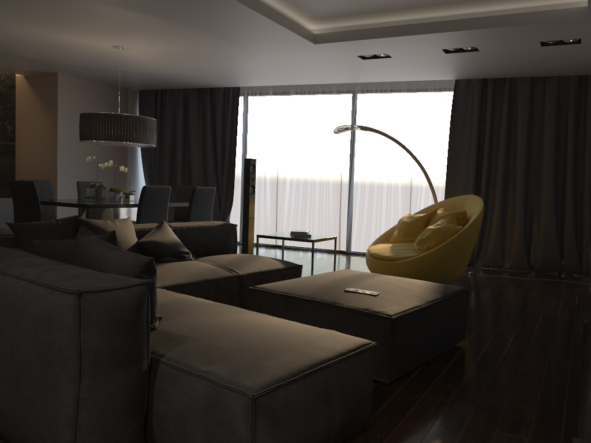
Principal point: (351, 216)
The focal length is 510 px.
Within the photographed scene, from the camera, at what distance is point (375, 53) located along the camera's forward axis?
5539 millimetres

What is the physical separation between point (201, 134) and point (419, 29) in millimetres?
4832

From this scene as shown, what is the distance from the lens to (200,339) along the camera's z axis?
78.6 inches

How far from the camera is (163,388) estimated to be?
5.92 feet

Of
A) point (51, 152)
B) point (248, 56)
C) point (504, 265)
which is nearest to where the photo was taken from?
point (248, 56)

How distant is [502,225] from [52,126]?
6.54 meters

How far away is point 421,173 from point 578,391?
16.2 feet

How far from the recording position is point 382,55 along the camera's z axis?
5.64m

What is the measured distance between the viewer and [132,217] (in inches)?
235

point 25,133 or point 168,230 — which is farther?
point 25,133

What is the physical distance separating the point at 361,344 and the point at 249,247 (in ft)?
10.0

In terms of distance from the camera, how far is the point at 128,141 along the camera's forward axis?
18.0 feet

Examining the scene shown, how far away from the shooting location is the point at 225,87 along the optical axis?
823cm

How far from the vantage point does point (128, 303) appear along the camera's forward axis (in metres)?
1.70

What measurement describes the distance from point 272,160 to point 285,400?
266 inches

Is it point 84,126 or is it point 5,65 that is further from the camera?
point 5,65

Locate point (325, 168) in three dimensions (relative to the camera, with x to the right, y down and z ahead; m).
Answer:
(-0.40, -0.75, 7.88)

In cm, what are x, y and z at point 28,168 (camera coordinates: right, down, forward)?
(-486, -72, 765)

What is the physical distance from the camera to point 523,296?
16.9ft

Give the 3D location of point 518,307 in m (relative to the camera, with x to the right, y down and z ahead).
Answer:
(1.52, 0.83, 4.62)

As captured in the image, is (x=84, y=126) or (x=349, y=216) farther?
(x=349, y=216)

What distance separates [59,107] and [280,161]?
327 cm

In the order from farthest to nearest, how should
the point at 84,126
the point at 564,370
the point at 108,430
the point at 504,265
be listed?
the point at 504,265 > the point at 84,126 > the point at 564,370 > the point at 108,430
